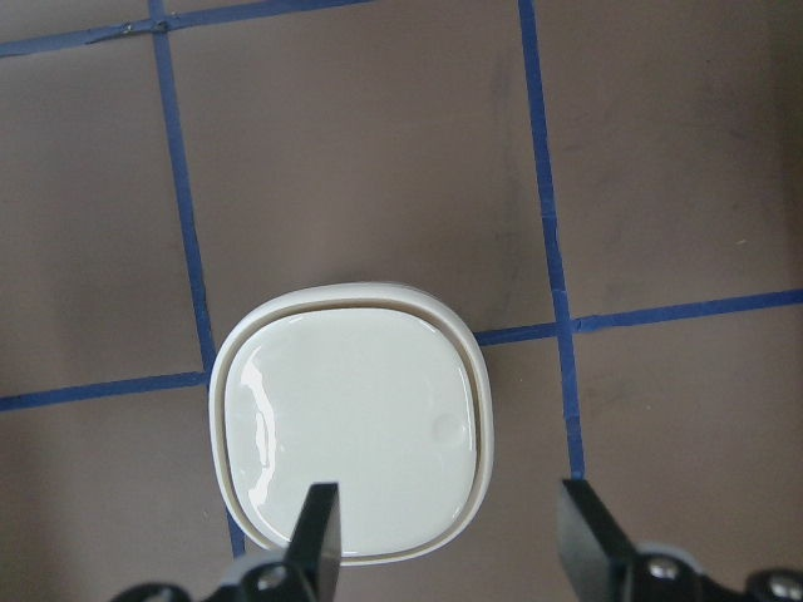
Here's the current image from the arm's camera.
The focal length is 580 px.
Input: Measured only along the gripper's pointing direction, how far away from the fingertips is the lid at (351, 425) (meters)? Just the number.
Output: 0.106
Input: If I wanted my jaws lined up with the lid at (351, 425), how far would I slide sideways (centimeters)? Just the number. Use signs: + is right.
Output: -3.7
